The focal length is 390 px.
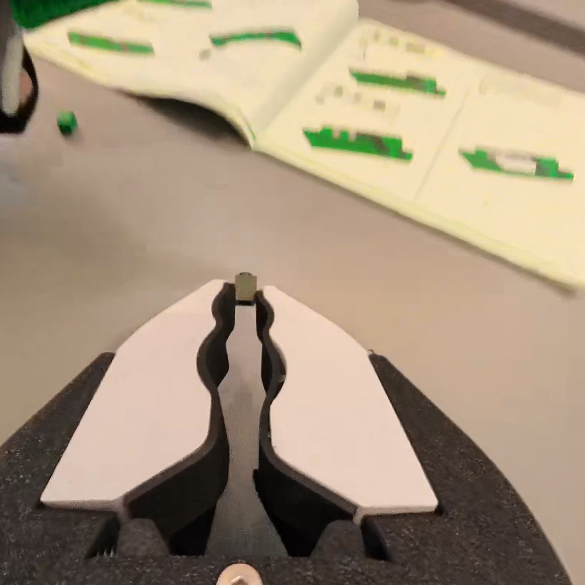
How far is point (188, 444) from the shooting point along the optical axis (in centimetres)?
6.9

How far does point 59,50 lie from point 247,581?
345 millimetres

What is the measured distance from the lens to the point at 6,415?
14.6 cm

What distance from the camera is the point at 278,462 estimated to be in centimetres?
6.8

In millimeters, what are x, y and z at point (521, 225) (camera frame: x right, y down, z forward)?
(127, -36, 246)

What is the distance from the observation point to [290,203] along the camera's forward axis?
0.761ft

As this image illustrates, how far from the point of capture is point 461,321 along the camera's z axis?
0.684 ft

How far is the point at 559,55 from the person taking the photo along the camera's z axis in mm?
356

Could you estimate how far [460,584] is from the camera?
5.4 centimetres

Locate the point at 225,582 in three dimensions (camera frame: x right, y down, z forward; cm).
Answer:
(-0.9, 3.8, 4.7)

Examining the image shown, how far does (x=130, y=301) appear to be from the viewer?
0.183 meters

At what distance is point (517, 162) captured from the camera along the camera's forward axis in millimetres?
276

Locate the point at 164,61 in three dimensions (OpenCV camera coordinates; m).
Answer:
(-0.092, -0.159, 0.276)
